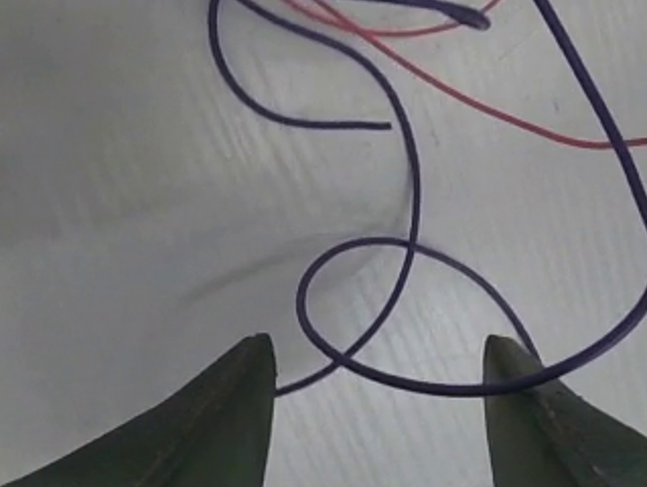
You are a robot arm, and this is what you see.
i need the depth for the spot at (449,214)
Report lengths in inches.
7.7 inches
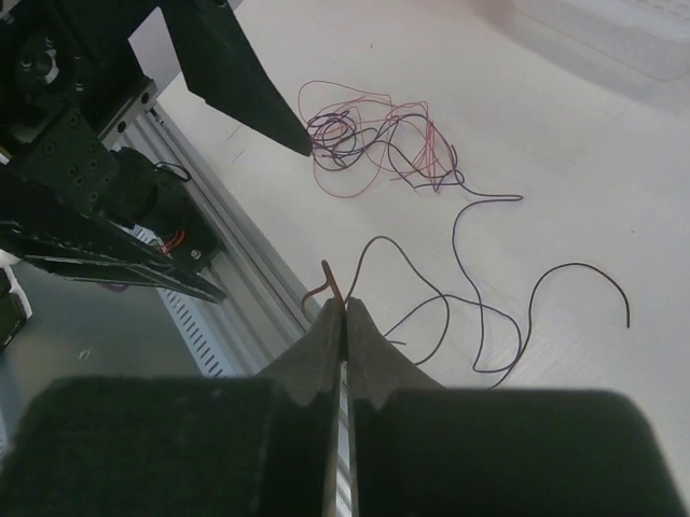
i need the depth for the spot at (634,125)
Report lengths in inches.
15.4 inches
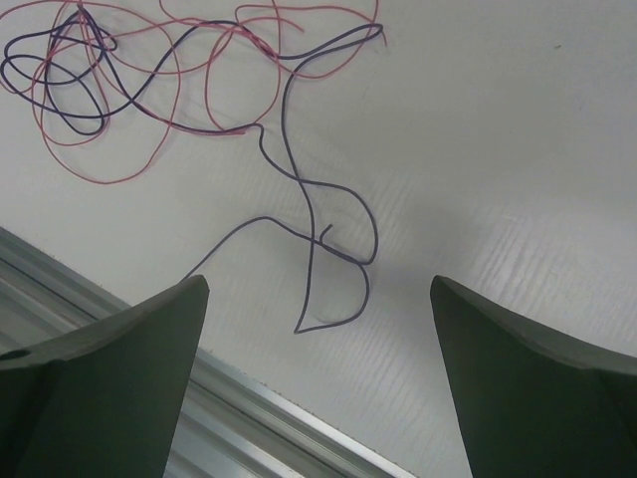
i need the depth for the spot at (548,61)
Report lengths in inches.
8.4 inches
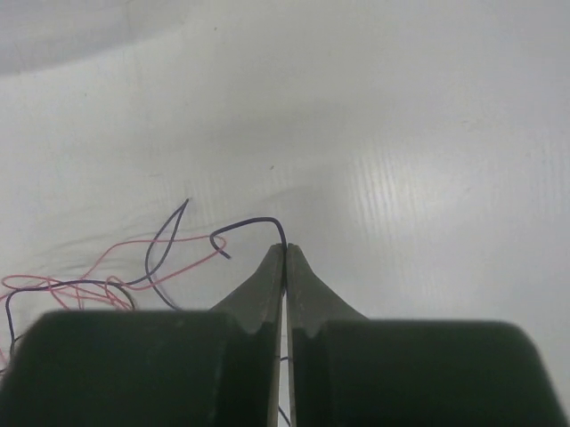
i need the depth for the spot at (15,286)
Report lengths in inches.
11.0 inches
